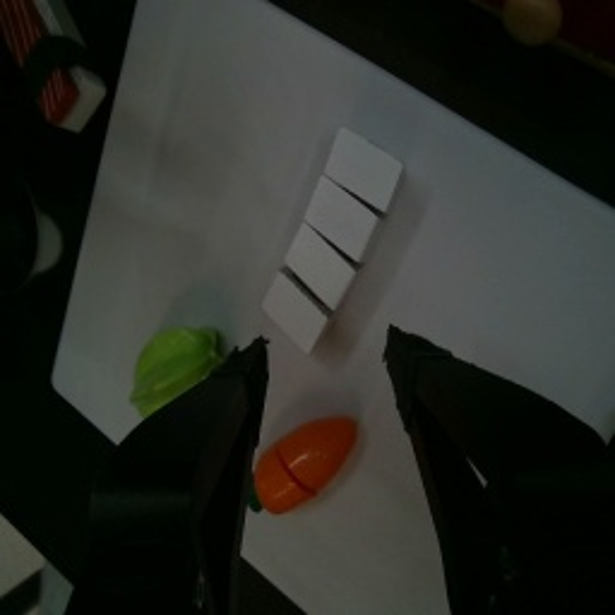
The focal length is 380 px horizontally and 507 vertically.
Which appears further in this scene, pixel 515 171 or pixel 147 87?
pixel 147 87

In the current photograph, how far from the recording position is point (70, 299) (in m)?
0.319

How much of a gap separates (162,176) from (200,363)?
0.109 meters

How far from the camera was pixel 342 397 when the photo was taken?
25.3 centimetres

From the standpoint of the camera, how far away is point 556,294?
0.209 metres

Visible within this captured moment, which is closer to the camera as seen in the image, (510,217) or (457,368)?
(457,368)

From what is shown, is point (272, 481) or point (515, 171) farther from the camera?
point (272, 481)

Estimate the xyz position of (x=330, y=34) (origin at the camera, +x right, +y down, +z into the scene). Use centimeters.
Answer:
(1.4, -12.6, 23.0)

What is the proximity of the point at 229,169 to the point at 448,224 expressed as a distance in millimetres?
145

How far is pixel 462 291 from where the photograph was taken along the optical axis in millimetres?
224

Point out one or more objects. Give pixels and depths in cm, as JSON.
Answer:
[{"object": "white cutting board", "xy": [508, 265], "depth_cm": 21.5}, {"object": "white knife block", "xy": [335, 236], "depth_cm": 20.4}, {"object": "orange toy carrot", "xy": [308, 462], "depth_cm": 23.6}]

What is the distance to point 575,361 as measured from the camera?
0.210 meters

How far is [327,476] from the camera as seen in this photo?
0.779 feet

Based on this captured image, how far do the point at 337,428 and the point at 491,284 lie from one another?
0.371ft

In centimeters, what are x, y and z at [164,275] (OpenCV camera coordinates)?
(-10.8, -1.9, 28.4)

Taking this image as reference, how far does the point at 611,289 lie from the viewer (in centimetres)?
20.1

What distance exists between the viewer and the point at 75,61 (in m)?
0.263

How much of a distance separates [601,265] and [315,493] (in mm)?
191
